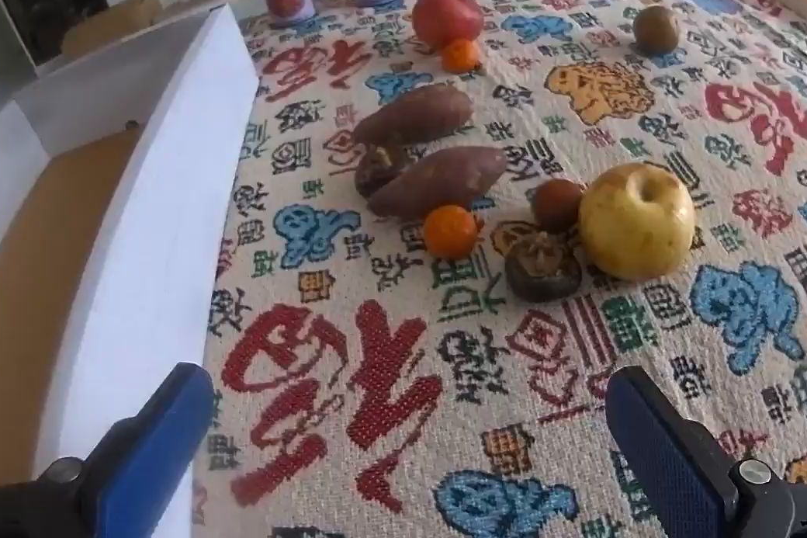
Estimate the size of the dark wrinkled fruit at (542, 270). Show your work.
Physical span ≈ 3.6 cm
Endpoints: (531, 235), (552, 299)
Apparent span = √((552 − 531)² + (299 − 235)²) = 67 px
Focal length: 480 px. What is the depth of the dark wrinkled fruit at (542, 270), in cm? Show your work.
Depth = focal length × physical span / apparent span = 480 × 3.6 / 67 = 25.8 cm
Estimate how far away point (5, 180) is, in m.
0.398
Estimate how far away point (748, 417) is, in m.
0.181
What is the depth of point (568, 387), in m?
0.217
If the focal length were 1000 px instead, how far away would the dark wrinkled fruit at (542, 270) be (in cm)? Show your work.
Depth = focal length × physical span / apparent span = 1000 × 3.6 / 67 = 53.7 cm
